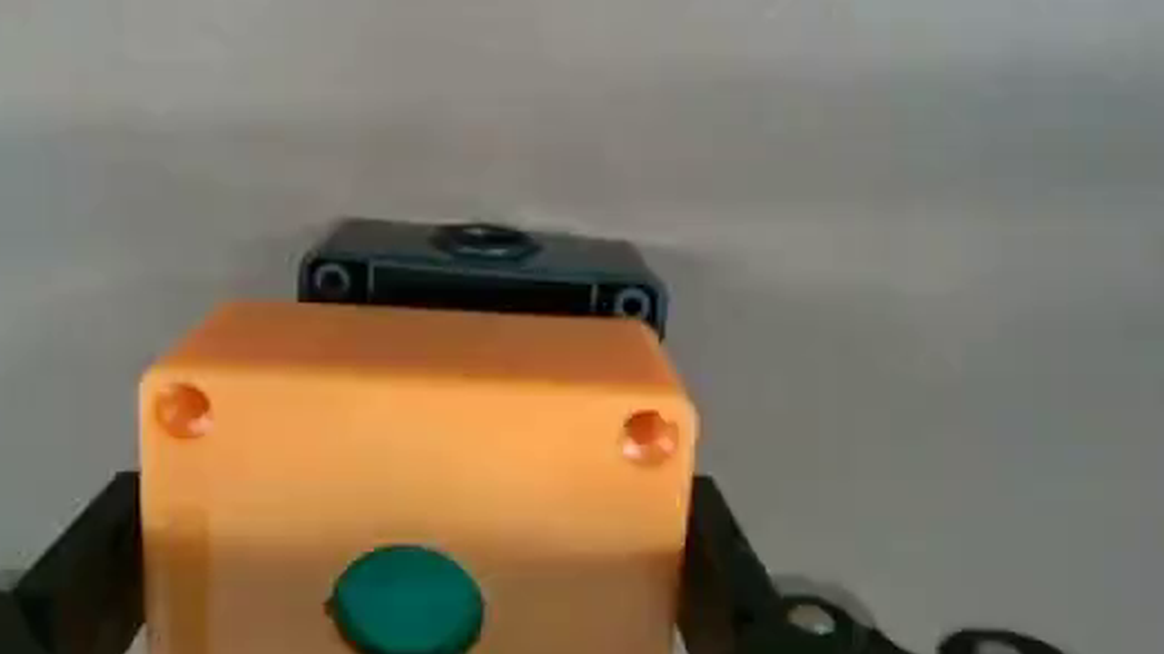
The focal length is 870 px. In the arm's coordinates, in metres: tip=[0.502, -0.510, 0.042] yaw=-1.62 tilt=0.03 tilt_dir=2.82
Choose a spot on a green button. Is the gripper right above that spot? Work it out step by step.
Green button: pixel (406, 599)
Spot straight below the gripper: (421, 487)
Gap right in the picture ≈ 0.001 m
Gap up in the picture ≈ 0.004 m
Picture right, in the arm's axes = (cos(yaw), sin(yaw)) = (cos(-1.62), sin(-1.62)) = (-0.049, -0.999)
Picture up, in the arm's axes = (-sin(yaw), cos(yaw)) = (0.999, -0.049)
Move = gap right · picture right + gap up · picture up = 0.001 · (-0.049, -0.999) + 0.004 · (0.999, -0.049) = (0.004, -0.001) m
New position = tip + move = (0.502, -0.510) + (0.004, -0.001) = (0.506, -0.511) m
Length of the move = √(0.004² + (-0.001)²) = 0.004 m
Lined up (within 0.02 m)? 0.004 < 0.02, so yes
